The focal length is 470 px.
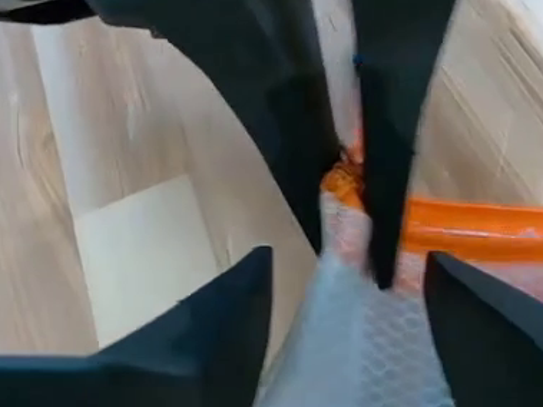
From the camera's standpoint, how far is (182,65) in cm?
17.8

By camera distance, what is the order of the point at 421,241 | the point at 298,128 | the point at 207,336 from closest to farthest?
the point at 207,336
the point at 298,128
the point at 421,241

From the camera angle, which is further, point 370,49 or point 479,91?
point 479,91

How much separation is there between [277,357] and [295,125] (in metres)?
0.068

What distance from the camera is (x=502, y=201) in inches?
5.39

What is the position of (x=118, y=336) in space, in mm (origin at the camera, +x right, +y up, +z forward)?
(-45, -39, 142)

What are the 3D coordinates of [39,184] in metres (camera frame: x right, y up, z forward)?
(-0.080, 0.007, 0.167)

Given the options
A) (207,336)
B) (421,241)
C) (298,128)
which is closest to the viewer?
(207,336)

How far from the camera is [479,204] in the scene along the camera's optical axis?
0.439 ft

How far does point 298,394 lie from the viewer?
12.0cm

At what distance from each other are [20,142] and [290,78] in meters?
0.126

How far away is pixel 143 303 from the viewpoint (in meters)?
0.144

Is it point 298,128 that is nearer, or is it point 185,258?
point 298,128

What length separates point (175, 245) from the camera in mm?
150

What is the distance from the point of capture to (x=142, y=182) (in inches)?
6.32

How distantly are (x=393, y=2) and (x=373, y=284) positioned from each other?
6.7 cm

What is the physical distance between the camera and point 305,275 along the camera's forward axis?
0.139m

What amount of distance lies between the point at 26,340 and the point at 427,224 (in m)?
0.125

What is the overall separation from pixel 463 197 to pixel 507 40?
6.5 centimetres

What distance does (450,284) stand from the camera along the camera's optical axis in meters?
0.084

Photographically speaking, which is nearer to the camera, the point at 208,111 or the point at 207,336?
the point at 207,336

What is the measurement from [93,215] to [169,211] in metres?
0.026

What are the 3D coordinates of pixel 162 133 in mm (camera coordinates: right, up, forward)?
(-38, 25, 167)
